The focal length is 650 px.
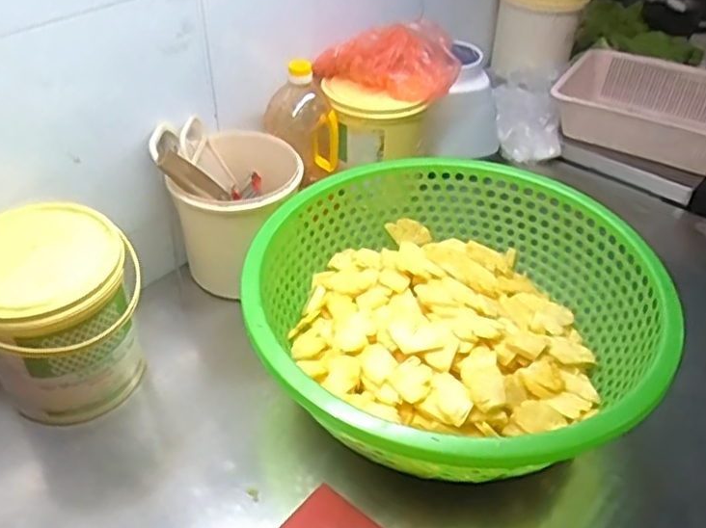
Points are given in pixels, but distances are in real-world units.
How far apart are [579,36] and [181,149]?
1.01 metres

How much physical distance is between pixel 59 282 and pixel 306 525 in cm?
35.4

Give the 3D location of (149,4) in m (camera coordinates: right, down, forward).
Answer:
(-0.239, -0.305, 0.758)

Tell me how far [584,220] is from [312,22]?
0.59m

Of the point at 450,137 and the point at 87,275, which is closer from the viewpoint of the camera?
the point at 87,275

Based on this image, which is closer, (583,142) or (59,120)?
(59,120)

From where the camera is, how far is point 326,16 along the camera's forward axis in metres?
1.11

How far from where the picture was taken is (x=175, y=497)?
26.92 inches

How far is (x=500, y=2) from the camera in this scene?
127.1 cm

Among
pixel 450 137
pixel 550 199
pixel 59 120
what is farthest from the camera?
pixel 450 137

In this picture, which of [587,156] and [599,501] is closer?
[599,501]

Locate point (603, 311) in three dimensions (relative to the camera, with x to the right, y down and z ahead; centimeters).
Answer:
(31.1, 5.9, 81.3)

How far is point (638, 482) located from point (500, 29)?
92.4 centimetres

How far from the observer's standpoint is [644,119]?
1107mm

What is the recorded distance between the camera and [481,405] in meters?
0.66

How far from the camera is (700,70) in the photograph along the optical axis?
121.6 cm

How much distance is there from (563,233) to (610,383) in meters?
0.21

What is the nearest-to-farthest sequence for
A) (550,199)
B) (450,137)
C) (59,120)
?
(59,120), (550,199), (450,137)

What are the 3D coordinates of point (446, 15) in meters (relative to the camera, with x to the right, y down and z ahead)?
(0.194, -0.518, 1.356)

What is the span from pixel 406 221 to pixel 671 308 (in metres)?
0.37

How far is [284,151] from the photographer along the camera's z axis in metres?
0.90

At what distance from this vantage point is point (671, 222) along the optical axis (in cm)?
109.8

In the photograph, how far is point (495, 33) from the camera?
133.6 centimetres
